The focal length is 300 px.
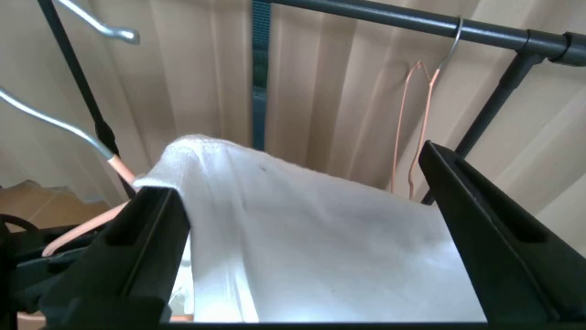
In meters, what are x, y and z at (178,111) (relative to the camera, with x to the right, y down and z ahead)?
(-0.317, -0.153, 0.823)

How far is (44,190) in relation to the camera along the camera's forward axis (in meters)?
1.526

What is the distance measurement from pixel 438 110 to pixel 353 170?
30.4cm

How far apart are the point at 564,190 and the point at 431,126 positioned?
0.369 m

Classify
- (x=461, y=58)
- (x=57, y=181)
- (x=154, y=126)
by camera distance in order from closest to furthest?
(x=461, y=58) < (x=154, y=126) < (x=57, y=181)

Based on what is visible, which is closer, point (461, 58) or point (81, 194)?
point (461, 58)

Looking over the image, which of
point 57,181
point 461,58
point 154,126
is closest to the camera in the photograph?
point 461,58

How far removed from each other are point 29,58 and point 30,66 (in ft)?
0.091

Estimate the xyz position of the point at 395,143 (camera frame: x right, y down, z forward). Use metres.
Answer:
(0.262, -0.057, 0.742)

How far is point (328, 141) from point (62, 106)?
2.675ft

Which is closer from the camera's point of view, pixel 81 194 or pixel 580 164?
pixel 580 164

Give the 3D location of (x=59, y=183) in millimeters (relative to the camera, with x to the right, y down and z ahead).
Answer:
(-1045, 79, 1309)

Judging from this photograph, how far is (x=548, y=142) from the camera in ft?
2.044

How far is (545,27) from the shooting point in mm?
472

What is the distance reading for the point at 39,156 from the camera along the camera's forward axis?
46.19 inches

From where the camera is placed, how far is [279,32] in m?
0.607

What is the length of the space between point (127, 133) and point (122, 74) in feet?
0.705

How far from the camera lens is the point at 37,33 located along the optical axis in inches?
28.19

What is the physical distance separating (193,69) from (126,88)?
0.216 m

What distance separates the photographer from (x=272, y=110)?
2.462 ft

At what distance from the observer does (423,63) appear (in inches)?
22.60

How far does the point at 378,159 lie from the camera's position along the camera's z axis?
2.660 feet

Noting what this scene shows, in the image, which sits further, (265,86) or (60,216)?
(60,216)
